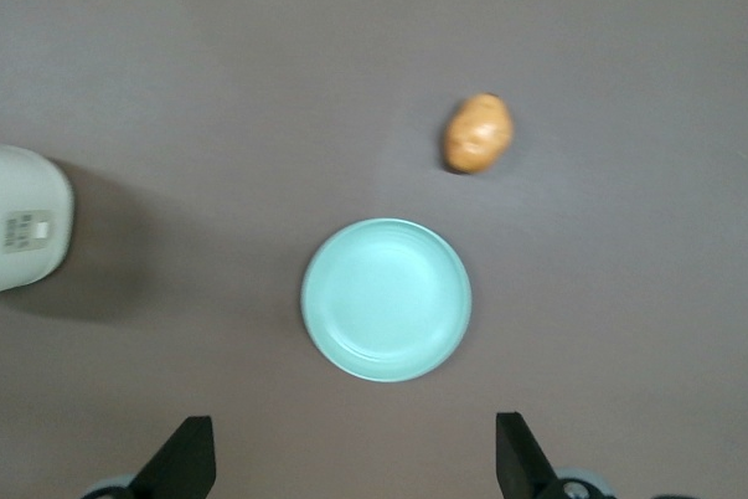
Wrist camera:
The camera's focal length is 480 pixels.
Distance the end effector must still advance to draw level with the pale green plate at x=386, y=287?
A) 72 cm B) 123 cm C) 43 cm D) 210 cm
C
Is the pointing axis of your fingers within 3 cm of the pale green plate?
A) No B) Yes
A
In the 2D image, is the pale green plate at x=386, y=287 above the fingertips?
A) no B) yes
B
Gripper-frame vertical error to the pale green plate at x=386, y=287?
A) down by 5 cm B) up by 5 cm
A
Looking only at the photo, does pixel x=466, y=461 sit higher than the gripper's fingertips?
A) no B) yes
A
